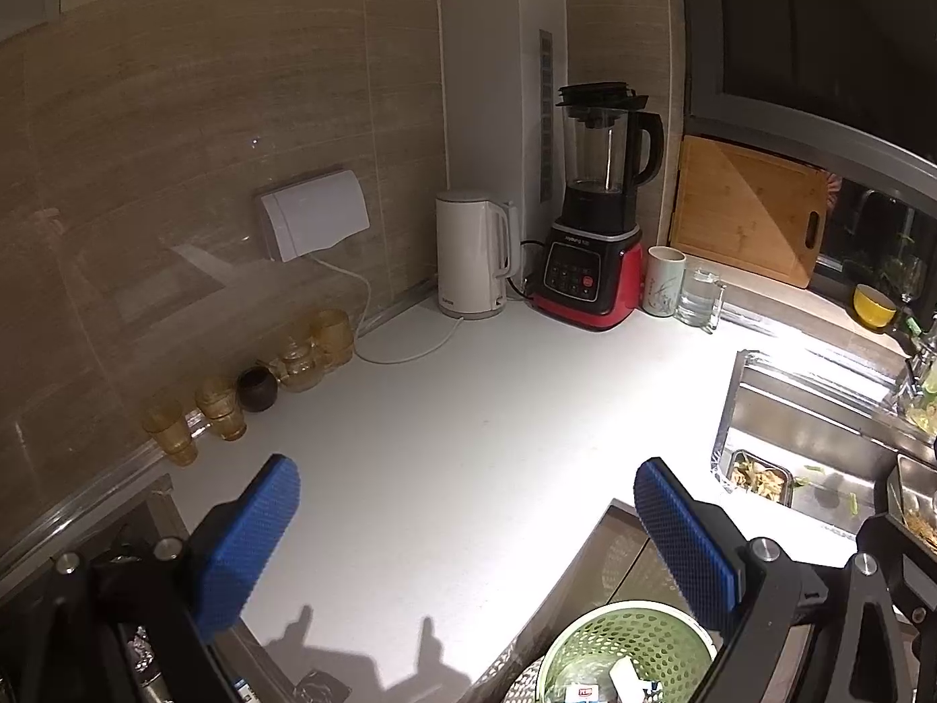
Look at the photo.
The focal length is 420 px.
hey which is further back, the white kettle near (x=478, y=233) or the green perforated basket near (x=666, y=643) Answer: The white kettle
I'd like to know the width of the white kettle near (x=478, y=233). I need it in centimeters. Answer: 16.8 centimeters
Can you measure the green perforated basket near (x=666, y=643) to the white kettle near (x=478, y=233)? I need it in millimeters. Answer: 802 millimeters
